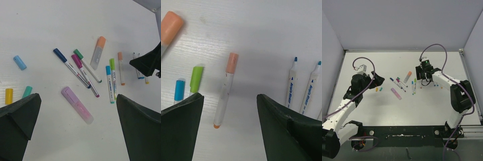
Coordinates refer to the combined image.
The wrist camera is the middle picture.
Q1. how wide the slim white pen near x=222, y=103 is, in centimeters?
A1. 1.5 centimeters

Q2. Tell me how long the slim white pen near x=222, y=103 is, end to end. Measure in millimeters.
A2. 125 millimeters

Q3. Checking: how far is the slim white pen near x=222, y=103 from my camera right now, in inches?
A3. 8.3 inches

